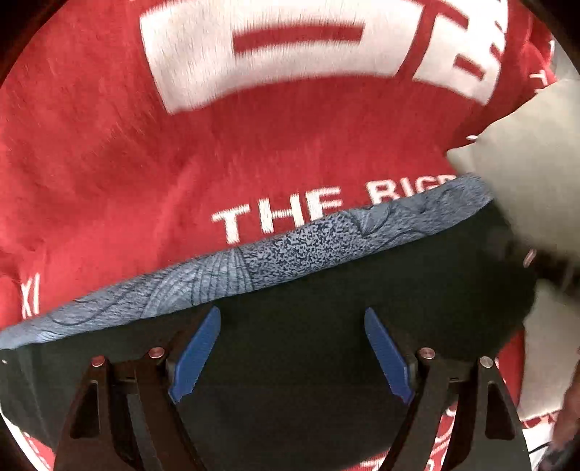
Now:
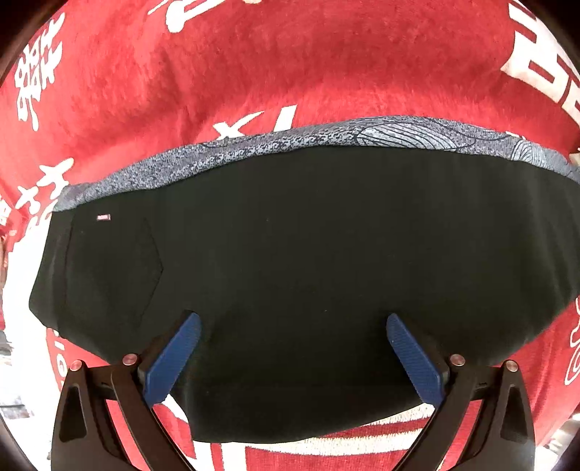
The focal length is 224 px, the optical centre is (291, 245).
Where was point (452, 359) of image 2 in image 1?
on the gripper
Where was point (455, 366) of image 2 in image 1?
on the gripper
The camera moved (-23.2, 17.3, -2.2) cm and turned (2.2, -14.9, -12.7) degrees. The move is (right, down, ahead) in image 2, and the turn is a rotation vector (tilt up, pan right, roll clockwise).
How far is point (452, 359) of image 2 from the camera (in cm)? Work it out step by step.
Match in image 1: it moves with the camera, so can't triangulate
Depth ≈ 6.1 cm
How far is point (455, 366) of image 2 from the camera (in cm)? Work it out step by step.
Match in image 1: it moves with the camera, so can't triangulate
Depth ≈ 5.7 cm
